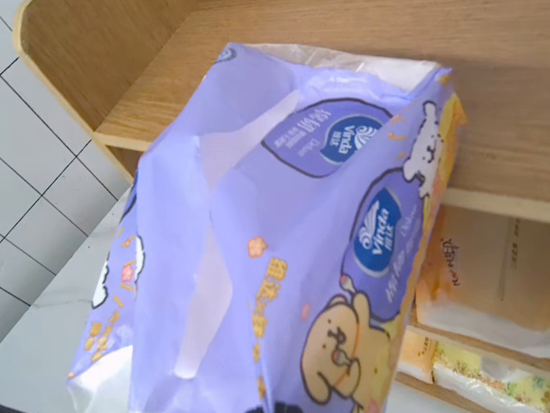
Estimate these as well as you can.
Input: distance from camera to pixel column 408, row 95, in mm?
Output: 153 millimetres
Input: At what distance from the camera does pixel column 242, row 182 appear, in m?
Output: 0.128 metres
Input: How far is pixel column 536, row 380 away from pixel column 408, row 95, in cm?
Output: 29.5 centimetres
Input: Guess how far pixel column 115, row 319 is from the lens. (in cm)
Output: 13.1 centimetres
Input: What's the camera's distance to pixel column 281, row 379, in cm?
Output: 9.0 centimetres
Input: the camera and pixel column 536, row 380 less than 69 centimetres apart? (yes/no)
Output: yes
